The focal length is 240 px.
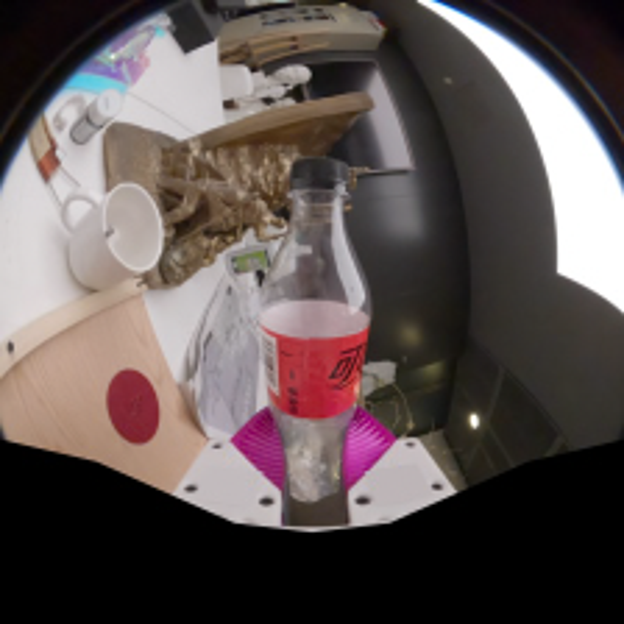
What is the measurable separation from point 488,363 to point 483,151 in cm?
228.8

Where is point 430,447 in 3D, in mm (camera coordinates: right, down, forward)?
(2135, 2494, 3544)

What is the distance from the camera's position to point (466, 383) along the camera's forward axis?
111.33 inches

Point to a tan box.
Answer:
[107,391]

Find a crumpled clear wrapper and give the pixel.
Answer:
[224, 357]

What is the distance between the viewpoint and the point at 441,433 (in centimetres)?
363.8

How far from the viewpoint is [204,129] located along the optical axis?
1.672 ft

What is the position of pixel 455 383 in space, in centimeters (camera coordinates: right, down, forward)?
(219.6, 112.1, 318.3)

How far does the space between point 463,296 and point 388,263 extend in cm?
109.0

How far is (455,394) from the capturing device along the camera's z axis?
3.20m

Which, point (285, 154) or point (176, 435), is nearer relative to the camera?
point (176, 435)

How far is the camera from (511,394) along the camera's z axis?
1771 millimetres

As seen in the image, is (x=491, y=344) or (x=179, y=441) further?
(x=491, y=344)

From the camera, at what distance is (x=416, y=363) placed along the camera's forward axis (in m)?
2.81

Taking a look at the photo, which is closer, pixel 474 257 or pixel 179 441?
pixel 179 441

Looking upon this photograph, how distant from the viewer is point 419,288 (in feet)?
8.09

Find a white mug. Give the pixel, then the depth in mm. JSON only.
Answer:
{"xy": [112, 238], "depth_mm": 196}

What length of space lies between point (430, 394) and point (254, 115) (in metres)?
3.93

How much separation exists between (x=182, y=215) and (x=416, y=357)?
297.6 cm

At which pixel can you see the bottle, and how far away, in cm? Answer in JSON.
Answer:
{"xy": [313, 321], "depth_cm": 9.0}

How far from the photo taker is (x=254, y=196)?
308 millimetres
